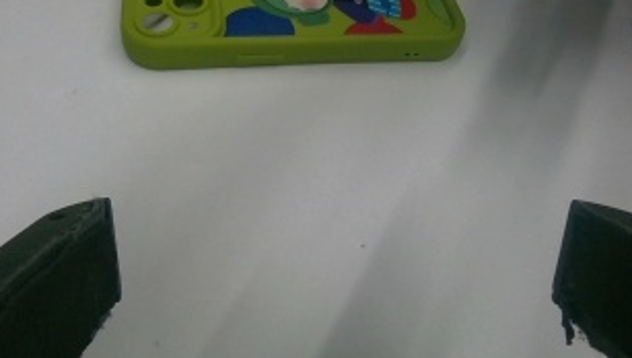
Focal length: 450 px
**How far from the surface at x=318, y=171 is the green case at x=293, y=3? Measure in millimeters.**
82 millimetres

**What's the range from the camera to the green case at x=293, y=3? Measure in millimeters.**
198 millimetres

**Give the depth of the surface at x=523, y=289 relative to the camera. Measure in millimeters.**
155 millimetres

**camera to the surface at x=316, y=175 distance pls
Measure in millimeters.**
166 millimetres

**distance camera the surface at x=93, y=120
Measure in millimeters.**
165 millimetres

